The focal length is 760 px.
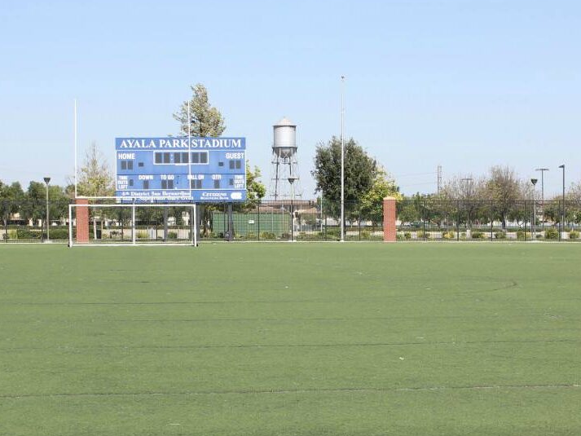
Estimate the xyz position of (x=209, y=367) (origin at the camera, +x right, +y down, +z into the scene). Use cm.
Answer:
(-87, 158, 805)

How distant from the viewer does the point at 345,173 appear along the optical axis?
6436cm

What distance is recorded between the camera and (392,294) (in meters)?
15.2

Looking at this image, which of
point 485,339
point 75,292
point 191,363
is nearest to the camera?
point 191,363

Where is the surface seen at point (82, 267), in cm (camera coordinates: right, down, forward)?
(-636, 152, 2305)

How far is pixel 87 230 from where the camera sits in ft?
152

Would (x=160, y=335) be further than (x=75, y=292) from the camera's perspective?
No

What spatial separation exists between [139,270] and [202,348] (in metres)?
13.4

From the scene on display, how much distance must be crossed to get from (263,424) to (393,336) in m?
4.40

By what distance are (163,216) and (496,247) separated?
24000mm

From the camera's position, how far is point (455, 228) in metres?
62.3

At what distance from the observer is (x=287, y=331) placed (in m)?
10.4

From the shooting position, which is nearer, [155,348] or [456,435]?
[456,435]

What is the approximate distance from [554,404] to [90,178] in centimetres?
6043

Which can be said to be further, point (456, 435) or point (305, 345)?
point (305, 345)

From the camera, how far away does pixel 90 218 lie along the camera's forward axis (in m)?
53.1

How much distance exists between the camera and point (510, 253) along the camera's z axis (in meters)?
33.2

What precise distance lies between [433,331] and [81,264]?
16.7 meters

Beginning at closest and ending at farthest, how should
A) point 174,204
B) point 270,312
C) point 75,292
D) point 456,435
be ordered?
point 456,435
point 270,312
point 75,292
point 174,204

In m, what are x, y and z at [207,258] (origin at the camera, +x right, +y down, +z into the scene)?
(-3.06, 1.50, 27.93)

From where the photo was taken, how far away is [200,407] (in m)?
6.41

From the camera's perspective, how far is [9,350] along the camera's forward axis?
29.2 feet

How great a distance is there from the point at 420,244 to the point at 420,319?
113 ft
